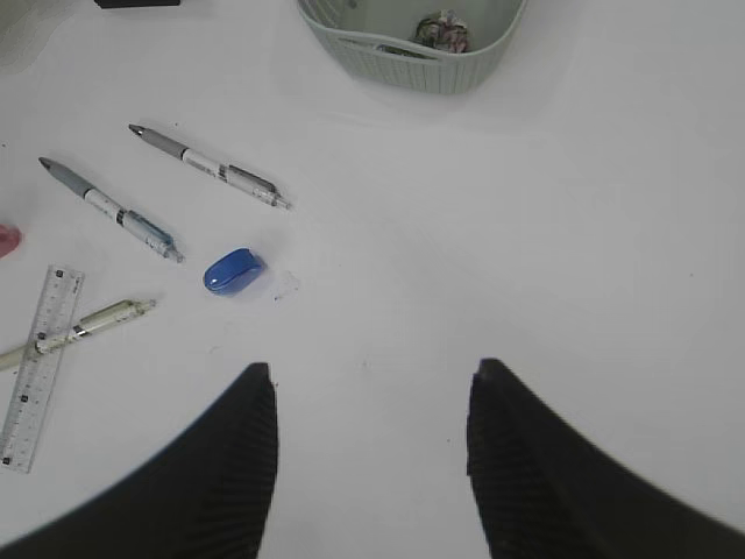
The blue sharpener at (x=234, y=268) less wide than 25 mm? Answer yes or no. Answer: No
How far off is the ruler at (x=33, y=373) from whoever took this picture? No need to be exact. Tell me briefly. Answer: Estimated at 448 mm.
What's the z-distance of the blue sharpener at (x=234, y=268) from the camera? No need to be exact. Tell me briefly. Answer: 411 mm, roughly.
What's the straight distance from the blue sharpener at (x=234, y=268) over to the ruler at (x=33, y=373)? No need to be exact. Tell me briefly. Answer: Around 188 mm, point to point.
